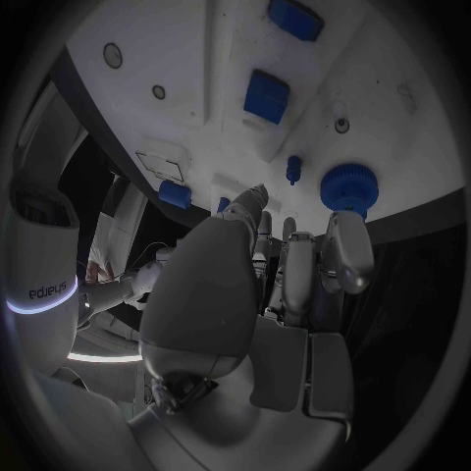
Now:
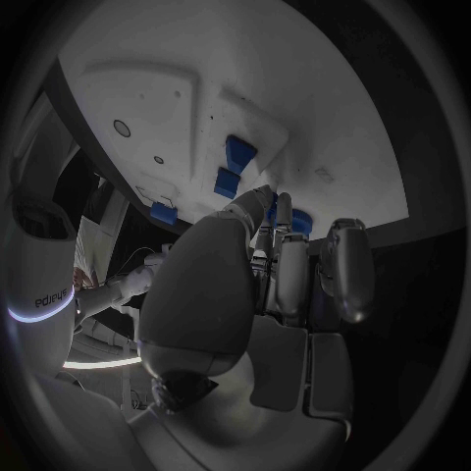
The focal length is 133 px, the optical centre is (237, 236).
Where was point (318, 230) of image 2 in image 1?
[375, 208]
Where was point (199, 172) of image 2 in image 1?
[219, 110]
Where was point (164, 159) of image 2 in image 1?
[166, 89]
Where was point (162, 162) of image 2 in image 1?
[163, 96]
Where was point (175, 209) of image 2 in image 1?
[187, 188]
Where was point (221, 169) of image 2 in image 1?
[258, 81]
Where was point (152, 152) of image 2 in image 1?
[151, 84]
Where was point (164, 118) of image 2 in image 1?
[168, 7]
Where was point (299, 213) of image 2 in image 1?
[363, 177]
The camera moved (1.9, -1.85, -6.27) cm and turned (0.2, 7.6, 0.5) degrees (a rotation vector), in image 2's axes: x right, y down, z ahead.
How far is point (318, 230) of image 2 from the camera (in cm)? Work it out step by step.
Same point in image 1: (375, 208)
Lens distortion: too large to triangulate
Depth ≈ 18.3 cm
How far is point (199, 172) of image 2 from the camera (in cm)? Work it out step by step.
Same point in image 1: (219, 110)
Lens distortion: too large to triangulate
Depth ≈ 14.7 cm
